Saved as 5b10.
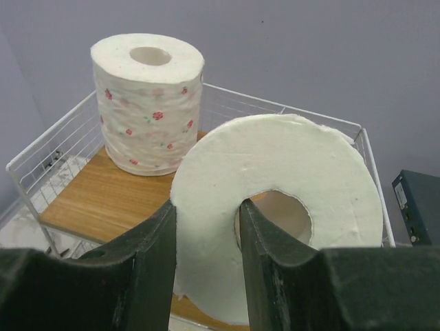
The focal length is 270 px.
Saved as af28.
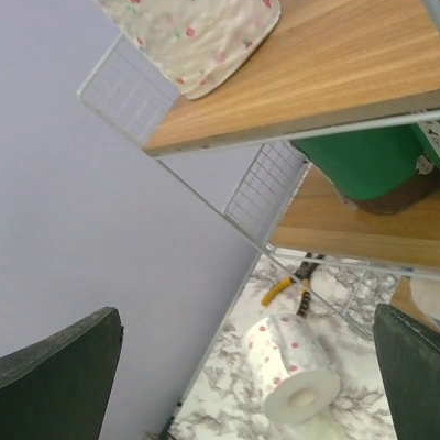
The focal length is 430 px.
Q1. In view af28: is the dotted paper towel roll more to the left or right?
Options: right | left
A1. right

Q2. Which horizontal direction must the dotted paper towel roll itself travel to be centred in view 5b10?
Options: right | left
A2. right

